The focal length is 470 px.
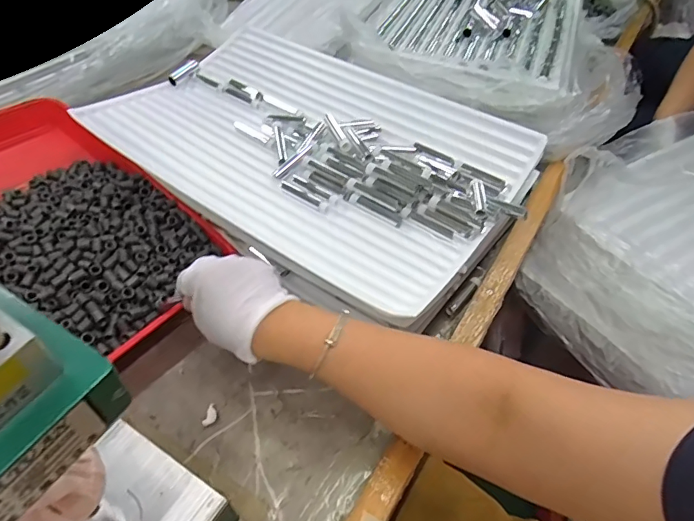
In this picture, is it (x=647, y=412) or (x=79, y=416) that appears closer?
(x=79, y=416)

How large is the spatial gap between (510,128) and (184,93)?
440 mm

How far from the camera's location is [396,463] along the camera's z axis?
41.4 centimetres

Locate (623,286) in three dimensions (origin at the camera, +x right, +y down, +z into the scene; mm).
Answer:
(364, 34, 615)

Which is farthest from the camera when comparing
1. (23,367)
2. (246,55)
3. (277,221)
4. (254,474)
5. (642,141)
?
(642,141)

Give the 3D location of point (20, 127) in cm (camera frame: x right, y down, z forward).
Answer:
(-43.5, -17.7, 62.3)

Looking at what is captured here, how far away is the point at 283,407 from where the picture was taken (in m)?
0.460

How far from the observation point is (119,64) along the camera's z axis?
808 mm

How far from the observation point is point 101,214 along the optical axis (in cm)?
55.0

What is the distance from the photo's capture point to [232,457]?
42.8cm

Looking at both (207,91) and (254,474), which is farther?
(207,91)

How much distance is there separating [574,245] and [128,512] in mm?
618

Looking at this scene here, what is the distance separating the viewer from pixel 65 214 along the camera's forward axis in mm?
547

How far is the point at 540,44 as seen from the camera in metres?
0.762

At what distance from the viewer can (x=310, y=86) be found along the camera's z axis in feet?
2.165

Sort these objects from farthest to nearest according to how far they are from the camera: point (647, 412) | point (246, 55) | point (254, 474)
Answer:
point (246, 55) → point (254, 474) → point (647, 412)

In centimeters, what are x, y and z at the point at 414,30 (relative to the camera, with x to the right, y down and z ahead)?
(11.2, -38.2, 77.3)

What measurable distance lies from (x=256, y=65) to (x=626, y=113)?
0.602 metres

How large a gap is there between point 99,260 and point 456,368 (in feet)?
1.318

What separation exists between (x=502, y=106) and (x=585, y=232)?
0.216 metres

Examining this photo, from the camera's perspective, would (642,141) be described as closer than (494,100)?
No

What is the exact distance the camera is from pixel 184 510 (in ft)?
1.149

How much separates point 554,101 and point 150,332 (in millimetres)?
602
